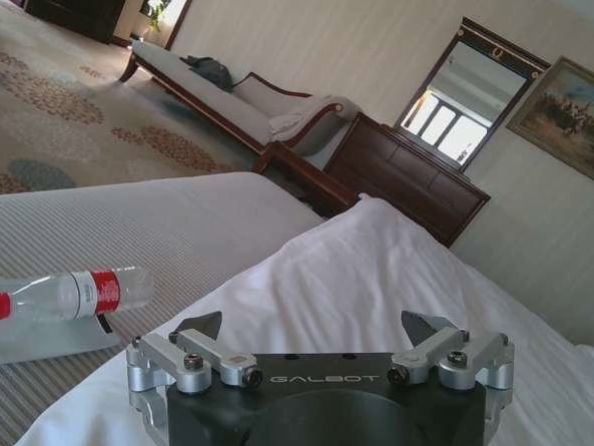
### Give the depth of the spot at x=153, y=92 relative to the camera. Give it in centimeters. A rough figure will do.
The camera is 363 centimeters from the spot at x=153, y=92.

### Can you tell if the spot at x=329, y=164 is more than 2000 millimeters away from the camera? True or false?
true

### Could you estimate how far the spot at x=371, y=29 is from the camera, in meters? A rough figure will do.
Its depth is about 3.35 meters.

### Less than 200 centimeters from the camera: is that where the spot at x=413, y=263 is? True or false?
true

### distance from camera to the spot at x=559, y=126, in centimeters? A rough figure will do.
303 centimeters or so.

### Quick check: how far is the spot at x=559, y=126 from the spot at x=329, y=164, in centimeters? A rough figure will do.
I'd say 177 centimeters.

